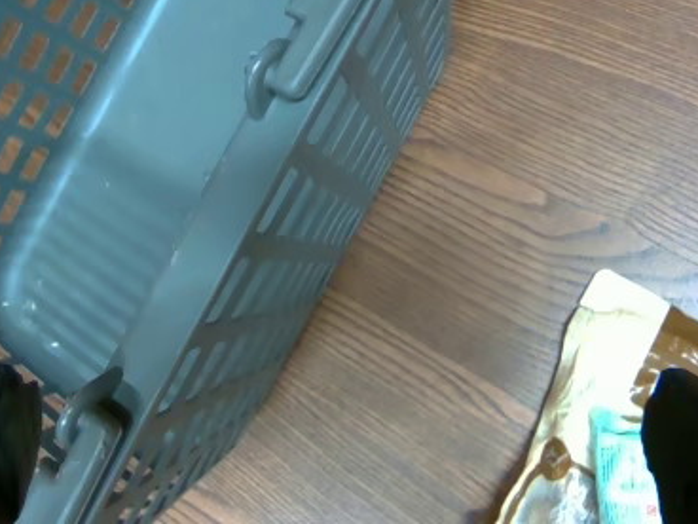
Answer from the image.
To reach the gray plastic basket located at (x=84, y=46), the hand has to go left.
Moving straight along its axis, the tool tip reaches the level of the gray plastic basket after 0.364 m.
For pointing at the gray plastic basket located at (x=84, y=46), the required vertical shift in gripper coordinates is down.
